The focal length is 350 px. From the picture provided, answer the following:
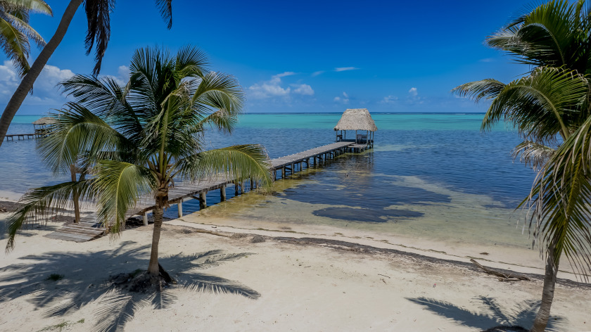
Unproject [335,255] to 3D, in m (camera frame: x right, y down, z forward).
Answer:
(0.90, 2.03, 7.98)

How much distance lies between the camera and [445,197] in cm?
1562

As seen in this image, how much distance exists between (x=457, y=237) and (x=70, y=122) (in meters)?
9.87

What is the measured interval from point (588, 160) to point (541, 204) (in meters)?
0.59

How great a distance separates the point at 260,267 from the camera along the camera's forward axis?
7.06m

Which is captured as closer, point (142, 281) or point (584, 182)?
point (584, 182)

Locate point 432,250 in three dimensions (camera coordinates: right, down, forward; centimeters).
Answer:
(350, 217, 902)

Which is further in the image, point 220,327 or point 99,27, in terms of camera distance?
point 99,27

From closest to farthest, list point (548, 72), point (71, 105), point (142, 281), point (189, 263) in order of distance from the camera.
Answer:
point (548, 72) → point (71, 105) → point (142, 281) → point (189, 263)

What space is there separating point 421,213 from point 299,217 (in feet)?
14.9

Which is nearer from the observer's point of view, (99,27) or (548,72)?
(548,72)

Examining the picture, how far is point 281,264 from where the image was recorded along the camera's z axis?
727 cm

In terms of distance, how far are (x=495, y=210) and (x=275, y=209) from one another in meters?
8.29

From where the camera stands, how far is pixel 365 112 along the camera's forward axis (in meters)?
33.5

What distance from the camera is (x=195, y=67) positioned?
6039mm

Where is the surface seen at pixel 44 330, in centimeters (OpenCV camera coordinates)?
(-334, 219, 469)

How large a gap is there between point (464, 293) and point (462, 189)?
1232 centimetres

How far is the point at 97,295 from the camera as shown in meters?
5.70

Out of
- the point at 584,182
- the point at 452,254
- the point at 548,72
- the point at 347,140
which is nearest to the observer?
the point at 584,182

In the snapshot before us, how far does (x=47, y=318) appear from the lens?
5.01 meters

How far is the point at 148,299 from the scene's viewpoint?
5.59 metres

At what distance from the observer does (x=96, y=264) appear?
23.0ft

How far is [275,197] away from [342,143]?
18.9m
